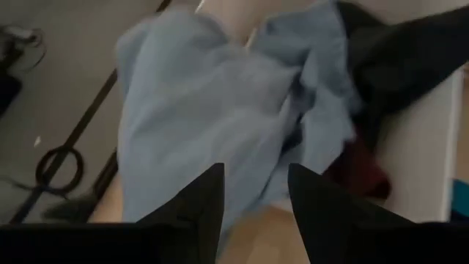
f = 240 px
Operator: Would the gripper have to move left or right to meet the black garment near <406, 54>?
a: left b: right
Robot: b
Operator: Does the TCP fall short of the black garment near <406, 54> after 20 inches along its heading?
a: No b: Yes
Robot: a
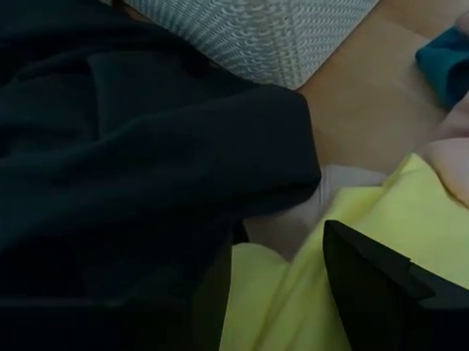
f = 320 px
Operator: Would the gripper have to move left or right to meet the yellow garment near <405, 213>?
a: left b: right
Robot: b
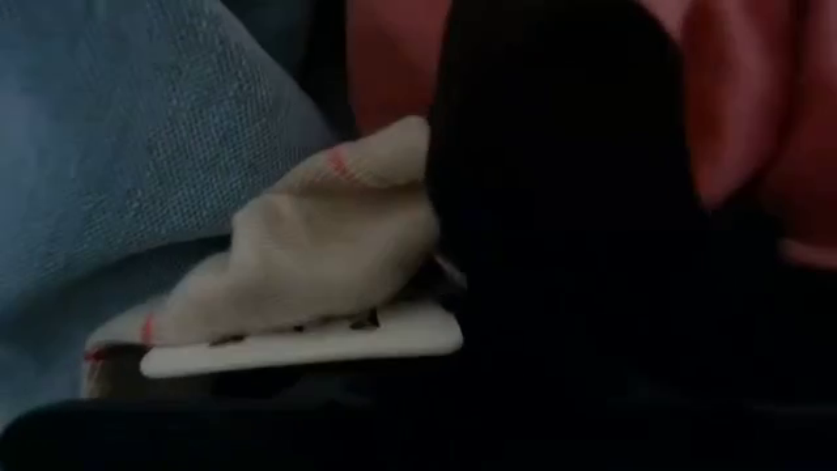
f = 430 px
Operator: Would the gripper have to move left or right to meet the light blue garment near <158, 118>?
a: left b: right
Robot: a
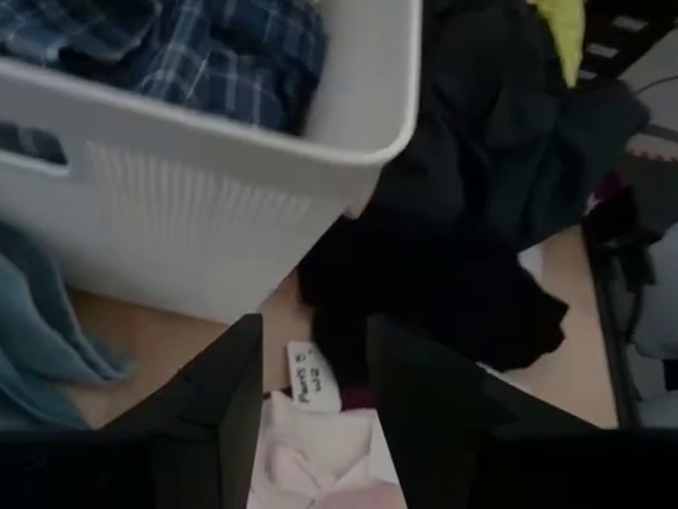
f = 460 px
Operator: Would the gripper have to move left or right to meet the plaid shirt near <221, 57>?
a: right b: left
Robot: b
